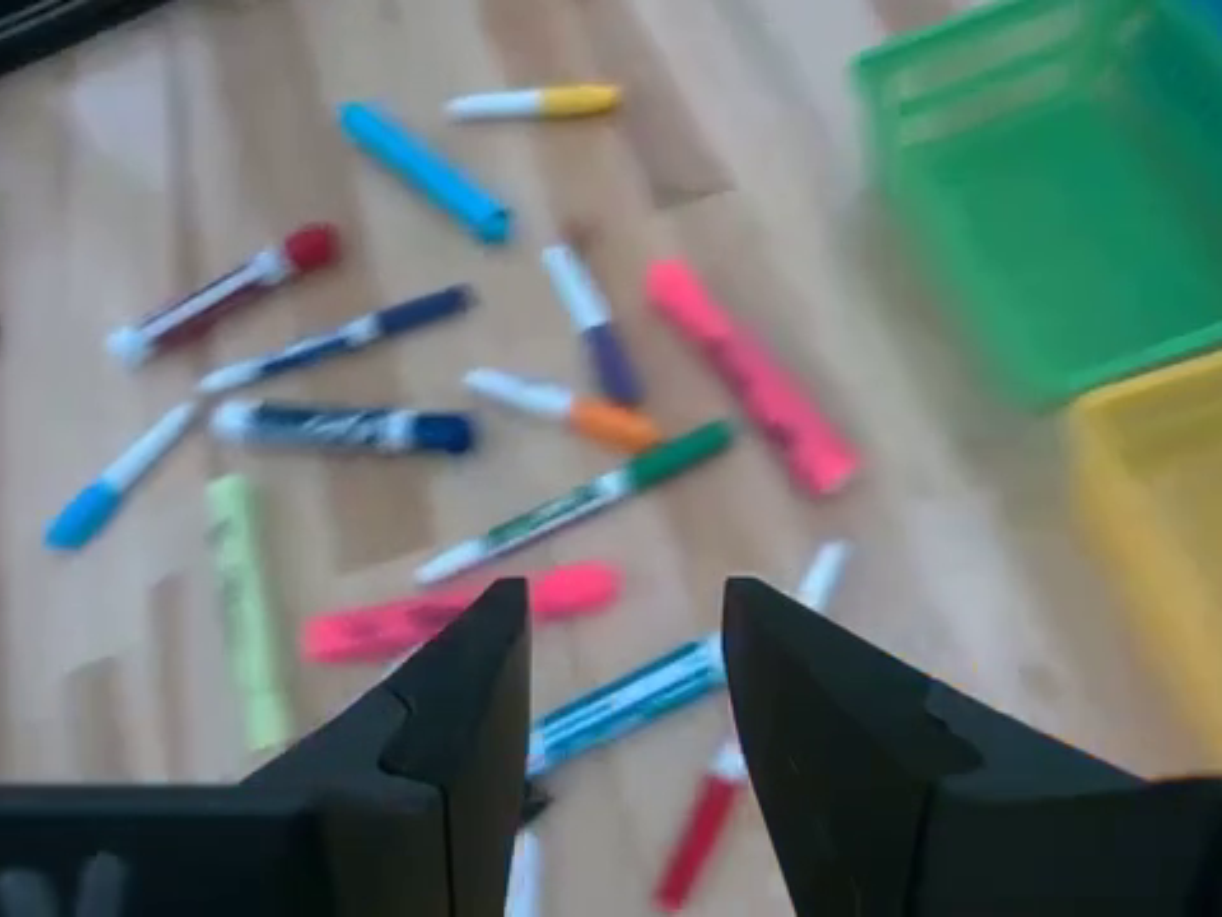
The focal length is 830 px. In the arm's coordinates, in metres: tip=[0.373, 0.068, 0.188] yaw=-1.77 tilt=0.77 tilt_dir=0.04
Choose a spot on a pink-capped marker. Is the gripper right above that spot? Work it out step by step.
Pink-capped marker: pixel (818, 457)
Where the gripper would land: (704, 725)
Gap right in the picture ≈ 0.048 m
Gap up in the picture ≈ 0.091 m
Picture right, in the arm's axes = (cos(yaw), sin(yaw)) = (cos(-1.77), sin(-1.77)) = (-0.198, -0.980)
Picture up, in the arm's axes = (-sin(yaw), cos(yaw)) = (0.980, -0.198)
Move = gap right × picture right + gap up × picture up = 0.048 × (-0.198, -0.980) + 0.091 × (0.980, -0.198) = (0.080, -0.065) m
Target = tip + move = (0.373, 0.068) + (0.080, -0.065) = (0.453, 0.003) m
Length of the move = √(0.080² + (-0.065)²) = 0.103 m
Lined up (within 0.02 m)? 0.103 ≥ 0.02, so no
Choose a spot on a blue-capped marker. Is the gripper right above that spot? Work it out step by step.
Blue-capped marker: pixel (378, 136)
Where the gripper would land: (704, 725)
Gap right in the picture ≈ -0.141 m
Gap up in the picture ≈ 0.281 m
Picture right, in the arm's axes = (cos(yaw), sin(yaw)) = (cos(-1.77), sin(-1.77)) = (-0.198, -0.980)
Picture up, in the arm's axes = (-sin(yaw), cos(yaw)) = (0.980, -0.198)
Move = gap right × picture right + gap up × picture up = -0.141 × (-0.198, -0.980) + 0.281 × (0.980, -0.198) = (0.303, 0.083) m
Target = tip + move = (0.373, 0.068) + (0.303, 0.083) = (0.676, 0.151) m
Length of the move = √(0.303² + 0.083²) = 0.314 m
Lined up (within 0.02 m)? 0.314 ≥ 0.02, so no
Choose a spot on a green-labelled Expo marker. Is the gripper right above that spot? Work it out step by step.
Green-labelled Expo marker: pixel (673, 457)
Where the gripper would land: (704, 725)
Gap right in the picture ≈ -0.006 m
Gap up in the picture ≈ 0.099 m
Picture right, in the arm's axes = (cos(yaw), sin(yaw)) = (cos(-1.77), sin(-1.77)) = (-0.198, -0.980)
Picture up, in the arm's axes = (-sin(yaw), cos(yaw)) = (0.980, -0.198)
Move = gap right × picture right + gap up × picture up = -0.006 × (-0.198, -0.980) + 0.099 × (0.980, -0.198) = (0.098, -0.014) m
Target = tip + move = (0.373, 0.068) + (0.098, -0.014) = (0.471, 0.054) m
Length of the move = √(0.098² + (-0.014)²) = 0.099 m
Lined up (within 0.02 m)? 0.099 ≥ 0.02, so no
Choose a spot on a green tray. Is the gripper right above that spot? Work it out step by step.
Green tray: pixel (1118, 187)
Where the gripper would land: (704, 725)
Gap right in the picture ≈ 0.178 m
Gap up in the picture ≈ 0.202 m
Picture right, in the arm's axes = (cos(yaw), sin(yaw)) = (cos(-1.77), sin(-1.77)) = (-0.198, -0.980)
Picture up, in the arm's axes = (-sin(yaw), cos(yaw)) = (0.980, -0.198)
Move = gap right × picture right + gap up × picture up = 0.178 × (-0.198, -0.980) + 0.202 × (0.980, -0.198) = (0.163, -0.214) m
Target = tip + move = (0.373, 0.068) + (0.163, -0.214) = (0.536, -0.146) m
Length of the move = √(0.163² + (-0.214)²) = 0.269 m
Lined up (within 0.02 m)? 0.269 ≥ 0.02, so no
